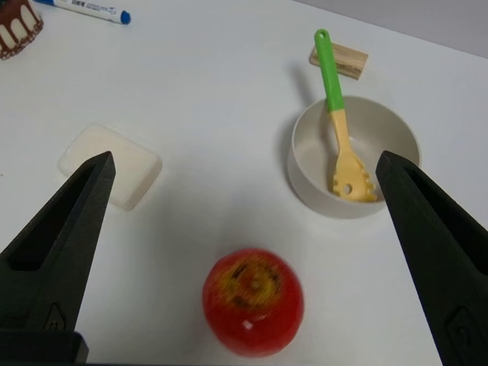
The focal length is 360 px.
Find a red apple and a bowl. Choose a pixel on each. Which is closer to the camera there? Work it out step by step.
Red apple: pixel (252, 301), depth ≈ 24.4 cm
Bowl: pixel (315, 187), depth ≈ 30.5 cm
Depths: 24.4 < 30.5
Closer to the camera: red apple
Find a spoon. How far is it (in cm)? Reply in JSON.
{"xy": [338, 126], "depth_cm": 34.8}
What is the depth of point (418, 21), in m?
0.46
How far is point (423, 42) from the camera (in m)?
0.48
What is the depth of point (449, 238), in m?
0.09
